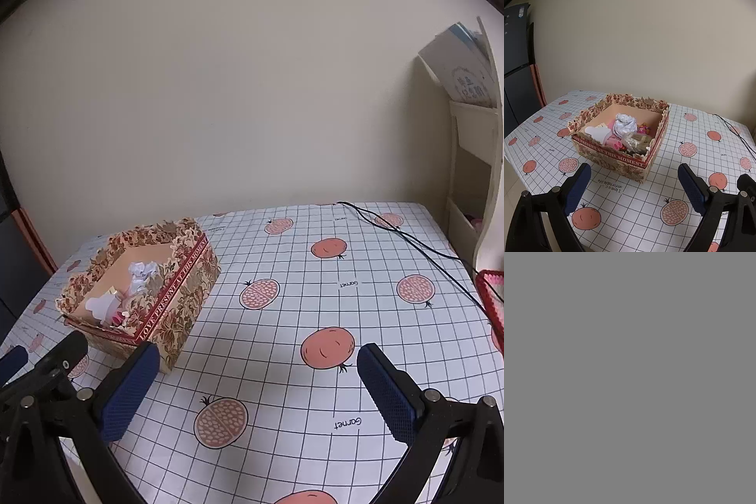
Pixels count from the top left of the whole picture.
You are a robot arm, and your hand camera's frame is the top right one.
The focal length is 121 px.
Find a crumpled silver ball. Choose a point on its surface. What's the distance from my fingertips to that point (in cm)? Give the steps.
Where the fingertips would meet: at (633, 163), depth ≈ 13.1 cm
Crumpled silver ball: at (625, 124), depth ≈ 39.8 cm
Ahead = object depth - fingertip depth = 39.8 - 13.1 = 26.7 cm
Right of the fingertips ≈ -2.6 cm
Down from the fingertips ≈ -5.8 cm
Distance = √(ahead² + right² + down²) = √(26.7² + (-2.6)² + (-5.8)²) = 27.4 cm
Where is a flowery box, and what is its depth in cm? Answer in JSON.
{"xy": [614, 162], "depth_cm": 26.7}
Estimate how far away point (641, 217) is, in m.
0.215
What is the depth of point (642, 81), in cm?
66.1
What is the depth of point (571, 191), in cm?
6.9
